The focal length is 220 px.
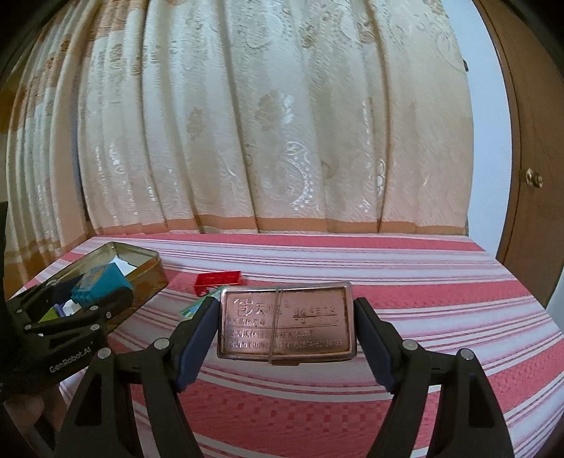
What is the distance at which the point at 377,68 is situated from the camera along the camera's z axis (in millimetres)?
291

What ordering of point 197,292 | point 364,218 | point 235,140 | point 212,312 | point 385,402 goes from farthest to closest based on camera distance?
point 364,218, point 235,140, point 197,292, point 385,402, point 212,312

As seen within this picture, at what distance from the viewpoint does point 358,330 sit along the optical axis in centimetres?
9.7

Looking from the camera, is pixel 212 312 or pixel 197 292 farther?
pixel 197 292

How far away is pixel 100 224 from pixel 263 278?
0.651m

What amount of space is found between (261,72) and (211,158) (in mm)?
212

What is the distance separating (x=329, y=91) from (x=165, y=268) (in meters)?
0.457

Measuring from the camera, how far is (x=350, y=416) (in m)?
0.121

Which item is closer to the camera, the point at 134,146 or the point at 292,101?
the point at 292,101

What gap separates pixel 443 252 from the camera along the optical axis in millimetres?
342

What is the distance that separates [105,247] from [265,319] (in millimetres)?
429

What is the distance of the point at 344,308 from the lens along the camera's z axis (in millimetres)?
104

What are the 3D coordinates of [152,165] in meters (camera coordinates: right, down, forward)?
(-0.313, -0.184, 0.419)

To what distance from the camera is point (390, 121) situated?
0.326m

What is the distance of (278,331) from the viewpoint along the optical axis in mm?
102

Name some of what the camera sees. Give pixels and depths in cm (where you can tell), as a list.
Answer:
- round brass knob (533, 177)
- pale wall (494, 106)
- brown wooden door (529, 148)
- bed cover (405, 282): 27.6 cm

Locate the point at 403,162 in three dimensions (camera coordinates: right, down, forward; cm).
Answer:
(23.2, -15.8, 35.7)

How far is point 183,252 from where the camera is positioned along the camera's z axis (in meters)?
0.411
